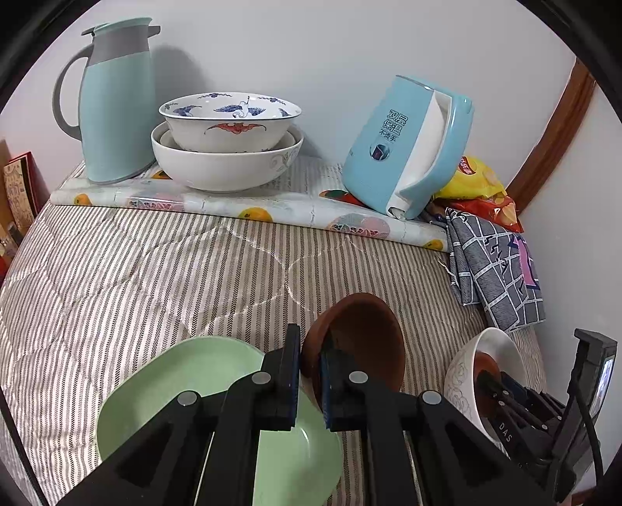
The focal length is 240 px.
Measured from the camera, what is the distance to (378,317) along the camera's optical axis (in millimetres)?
123

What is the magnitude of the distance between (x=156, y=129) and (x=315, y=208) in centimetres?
23.0

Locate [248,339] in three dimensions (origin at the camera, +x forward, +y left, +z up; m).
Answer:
(0.191, 0.049, -0.058)

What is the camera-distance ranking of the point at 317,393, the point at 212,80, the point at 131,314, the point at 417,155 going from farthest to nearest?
the point at 212,80
the point at 417,155
the point at 131,314
the point at 317,393

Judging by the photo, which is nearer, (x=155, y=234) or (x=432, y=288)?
(x=155, y=234)

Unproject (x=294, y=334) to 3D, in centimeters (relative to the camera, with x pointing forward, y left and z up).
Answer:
(10.6, 0.6, -2.9)

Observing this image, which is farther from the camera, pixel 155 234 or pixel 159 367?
pixel 155 234

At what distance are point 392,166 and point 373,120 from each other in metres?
0.07

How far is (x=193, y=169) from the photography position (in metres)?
0.21

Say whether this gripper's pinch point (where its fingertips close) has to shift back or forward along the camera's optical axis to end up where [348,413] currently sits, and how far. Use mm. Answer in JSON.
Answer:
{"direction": "back", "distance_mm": 67}

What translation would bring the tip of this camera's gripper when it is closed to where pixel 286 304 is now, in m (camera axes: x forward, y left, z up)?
(0.090, 0.019, 0.003)

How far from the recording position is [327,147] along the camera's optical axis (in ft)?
1.29

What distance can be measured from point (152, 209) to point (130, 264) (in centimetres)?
7.7

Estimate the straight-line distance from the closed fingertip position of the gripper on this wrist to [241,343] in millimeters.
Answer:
51

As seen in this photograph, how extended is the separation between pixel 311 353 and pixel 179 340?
0.13 metres

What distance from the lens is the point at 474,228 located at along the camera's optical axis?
279mm

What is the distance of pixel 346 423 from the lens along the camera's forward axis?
0.204 ft

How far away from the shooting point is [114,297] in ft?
0.56

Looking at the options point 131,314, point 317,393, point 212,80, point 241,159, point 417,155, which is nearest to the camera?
point 317,393

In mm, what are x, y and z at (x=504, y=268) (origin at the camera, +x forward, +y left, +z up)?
(297, -327, 3)

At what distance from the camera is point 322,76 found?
0.29 meters

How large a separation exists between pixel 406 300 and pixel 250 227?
0.20 m

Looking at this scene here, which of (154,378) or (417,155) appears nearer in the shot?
(154,378)

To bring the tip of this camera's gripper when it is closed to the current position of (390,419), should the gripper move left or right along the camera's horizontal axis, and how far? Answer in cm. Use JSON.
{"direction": "right", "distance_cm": 2.3}

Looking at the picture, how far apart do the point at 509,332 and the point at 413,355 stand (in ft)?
0.49

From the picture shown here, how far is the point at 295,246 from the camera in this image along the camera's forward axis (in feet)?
0.86

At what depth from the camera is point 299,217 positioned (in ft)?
0.88
